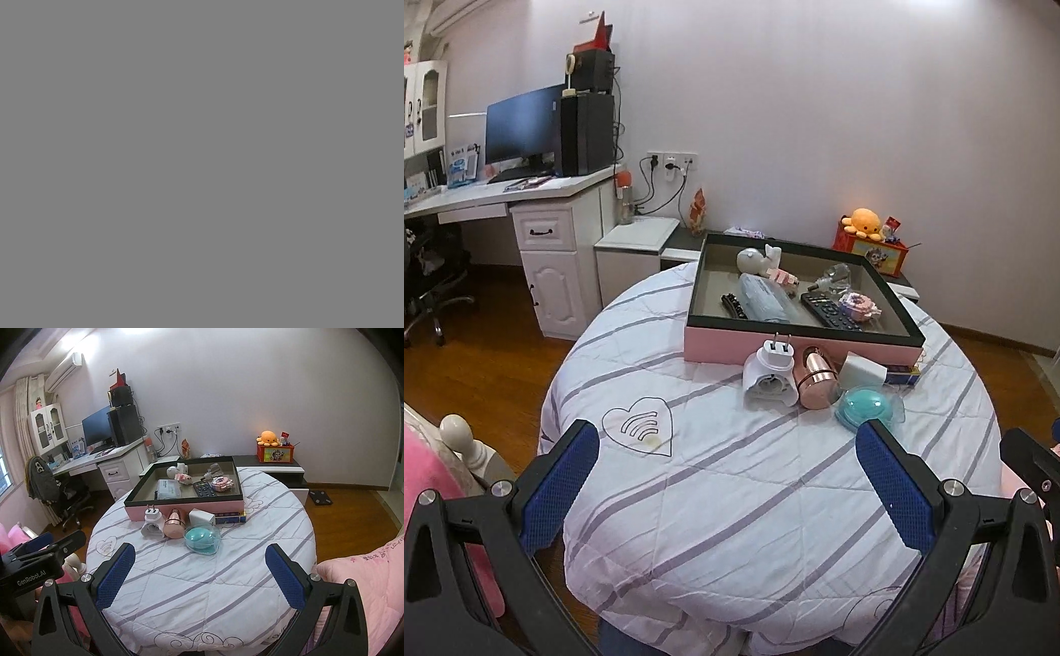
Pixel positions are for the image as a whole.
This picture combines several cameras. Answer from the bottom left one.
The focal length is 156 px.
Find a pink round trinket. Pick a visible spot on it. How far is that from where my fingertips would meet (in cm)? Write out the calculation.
Where the fingertips would meet: at (200, 543), depth ~ 12.9 cm
Pink round trinket: at (222, 485), depth ~ 40.4 cm
Ahead = object depth - fingertip depth = 40.4 - 12.9 = 27.5 cm
Right of the fingertips ~ 5.8 cm
Down from the fingertips ~ -7.8 cm
Total distance = sqrt(ahead**2 + right**2 + down**2) = sqrt(27.5**2 + 5.8**2 + (-7.8)**2) = 29.2 cm
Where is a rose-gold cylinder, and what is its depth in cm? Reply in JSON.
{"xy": [174, 523], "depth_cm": 29.6}
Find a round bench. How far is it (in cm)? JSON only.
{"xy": [227, 580], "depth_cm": 21.9}
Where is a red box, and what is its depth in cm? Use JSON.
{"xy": [275, 454], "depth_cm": 121.5}
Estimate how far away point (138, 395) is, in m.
1.245
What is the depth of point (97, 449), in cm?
146.3
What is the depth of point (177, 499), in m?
0.327
